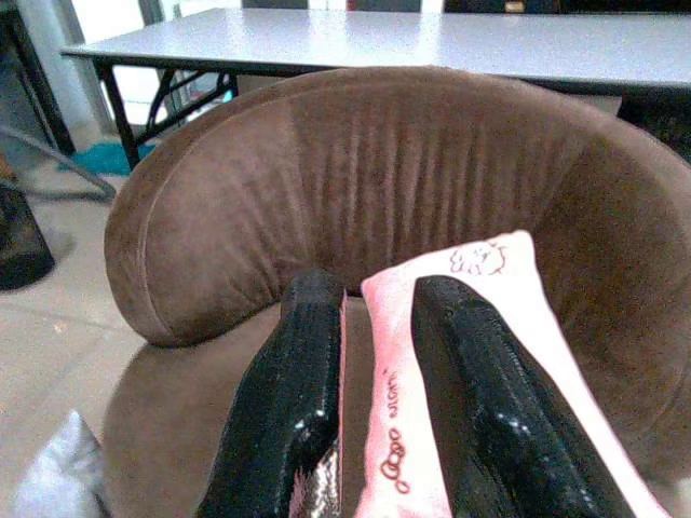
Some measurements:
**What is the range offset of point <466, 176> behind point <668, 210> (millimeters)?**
Point <466, 176> is more remote from the camera than point <668, 210> by 153 mm.

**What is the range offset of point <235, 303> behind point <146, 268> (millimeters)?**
Point <235, 303> is more remote from the camera than point <146, 268> by 101 mm.

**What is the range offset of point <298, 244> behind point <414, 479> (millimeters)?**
Point <298, 244> is more remote from the camera than point <414, 479> by 319 mm.

